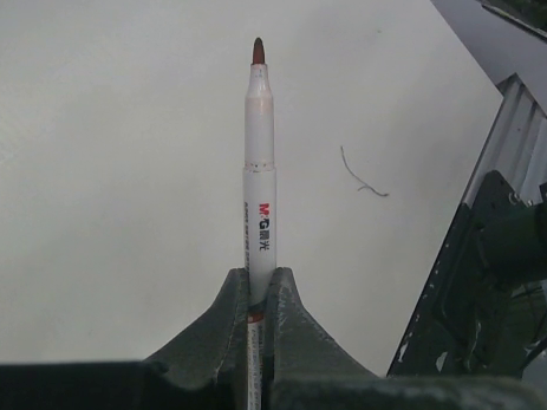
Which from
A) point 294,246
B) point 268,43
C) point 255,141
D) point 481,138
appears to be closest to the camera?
point 255,141

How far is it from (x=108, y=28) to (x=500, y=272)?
0.36 meters

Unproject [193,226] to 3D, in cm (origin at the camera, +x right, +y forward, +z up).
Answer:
(-4.7, 27.1, -1.2)

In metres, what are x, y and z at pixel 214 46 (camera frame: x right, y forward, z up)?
(-0.042, 0.325, 0.112)

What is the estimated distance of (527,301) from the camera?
432 millimetres

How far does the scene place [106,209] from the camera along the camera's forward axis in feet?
0.81

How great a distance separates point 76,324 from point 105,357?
0.02m

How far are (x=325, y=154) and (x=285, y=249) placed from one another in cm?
9.1

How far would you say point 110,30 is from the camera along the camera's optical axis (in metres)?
0.28

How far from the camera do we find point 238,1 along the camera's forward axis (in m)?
0.35

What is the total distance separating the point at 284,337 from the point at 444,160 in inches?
15.66

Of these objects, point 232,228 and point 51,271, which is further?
point 232,228

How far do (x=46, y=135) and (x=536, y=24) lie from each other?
22.6 cm

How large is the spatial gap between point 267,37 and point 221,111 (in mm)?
89

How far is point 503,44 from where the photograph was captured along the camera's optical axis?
57.4 cm

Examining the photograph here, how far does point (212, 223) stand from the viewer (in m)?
0.28

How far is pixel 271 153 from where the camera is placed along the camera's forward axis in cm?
12.8

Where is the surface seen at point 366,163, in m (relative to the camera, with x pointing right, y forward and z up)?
(0.077, 0.377, 0.034)

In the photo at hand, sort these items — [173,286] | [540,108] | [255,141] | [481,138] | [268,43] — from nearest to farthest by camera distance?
[255,141] → [173,286] → [268,43] → [481,138] → [540,108]

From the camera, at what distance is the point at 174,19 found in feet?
1.03

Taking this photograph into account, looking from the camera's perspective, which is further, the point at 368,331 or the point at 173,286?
the point at 368,331

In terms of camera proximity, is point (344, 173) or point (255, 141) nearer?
point (255, 141)

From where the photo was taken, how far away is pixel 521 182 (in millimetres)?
509
